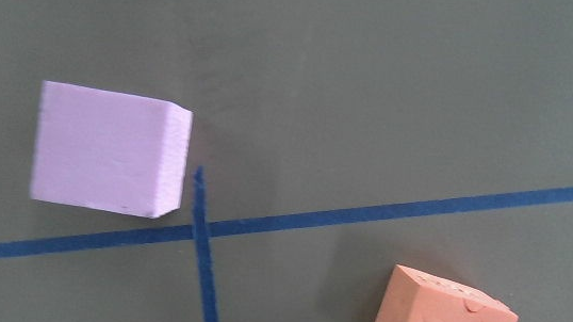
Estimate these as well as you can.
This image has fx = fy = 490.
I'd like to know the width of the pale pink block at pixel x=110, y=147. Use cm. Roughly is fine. 8 cm
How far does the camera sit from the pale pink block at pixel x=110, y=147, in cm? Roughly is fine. 25 cm
